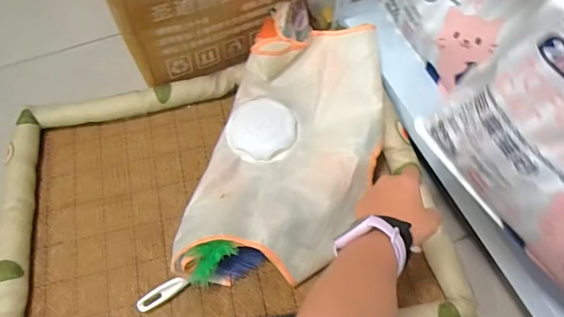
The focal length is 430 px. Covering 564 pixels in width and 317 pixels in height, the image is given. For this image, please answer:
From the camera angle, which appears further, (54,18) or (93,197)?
(54,18)

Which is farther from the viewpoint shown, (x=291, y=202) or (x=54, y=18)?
(x=54, y=18)

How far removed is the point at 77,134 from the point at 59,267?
0.724ft

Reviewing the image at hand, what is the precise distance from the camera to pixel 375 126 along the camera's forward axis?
0.607 m

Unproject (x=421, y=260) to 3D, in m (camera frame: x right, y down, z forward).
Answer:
(0.195, 0.143, 0.600)

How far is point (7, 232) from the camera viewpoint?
58.6 centimetres

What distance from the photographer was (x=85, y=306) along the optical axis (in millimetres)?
569

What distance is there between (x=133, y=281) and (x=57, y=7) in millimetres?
831

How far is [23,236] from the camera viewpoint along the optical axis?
0.595 m

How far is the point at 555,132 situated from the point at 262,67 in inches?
16.04

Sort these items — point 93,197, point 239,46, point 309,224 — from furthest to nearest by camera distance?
point 239,46
point 93,197
point 309,224

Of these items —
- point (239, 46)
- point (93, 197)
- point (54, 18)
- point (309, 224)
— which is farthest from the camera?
point (54, 18)

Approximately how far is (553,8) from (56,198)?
654 millimetres

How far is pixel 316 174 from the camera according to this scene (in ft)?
1.939

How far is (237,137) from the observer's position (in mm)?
643

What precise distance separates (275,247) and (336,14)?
1.333 ft

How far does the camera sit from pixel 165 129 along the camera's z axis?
0.710m

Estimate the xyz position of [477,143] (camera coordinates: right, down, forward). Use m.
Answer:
(0.189, -0.014, 0.414)

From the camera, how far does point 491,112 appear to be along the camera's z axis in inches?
14.99

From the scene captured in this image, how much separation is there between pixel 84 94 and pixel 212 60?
0.488 meters

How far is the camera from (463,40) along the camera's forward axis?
0.577 m

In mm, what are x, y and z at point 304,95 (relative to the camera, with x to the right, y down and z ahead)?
(34, -95, 648)

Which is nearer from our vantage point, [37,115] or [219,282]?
[219,282]
